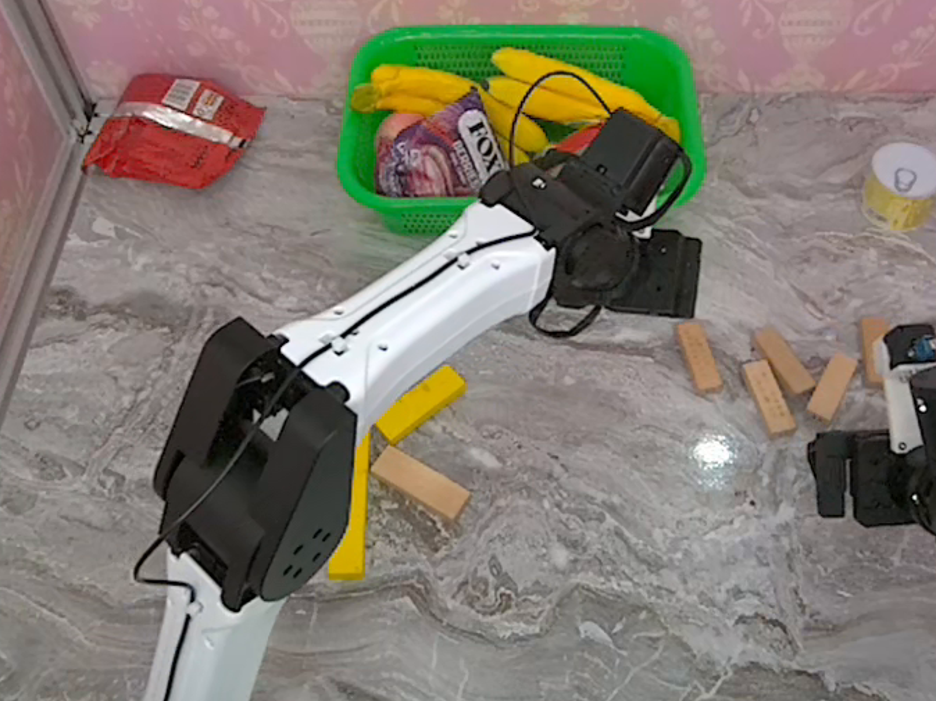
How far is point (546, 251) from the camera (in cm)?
62.8
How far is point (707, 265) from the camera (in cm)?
108.7
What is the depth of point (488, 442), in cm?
95.9
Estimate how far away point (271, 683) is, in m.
0.827
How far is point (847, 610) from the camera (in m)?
0.859
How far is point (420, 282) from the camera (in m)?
0.587
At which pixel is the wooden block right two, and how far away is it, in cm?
(789, 369), 99.5 cm
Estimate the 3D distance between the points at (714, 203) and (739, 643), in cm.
46.9
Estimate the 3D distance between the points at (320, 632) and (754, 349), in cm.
47.9
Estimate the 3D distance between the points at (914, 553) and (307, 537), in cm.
59.1
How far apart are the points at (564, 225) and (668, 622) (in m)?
0.409
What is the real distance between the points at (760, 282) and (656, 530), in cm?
29.6
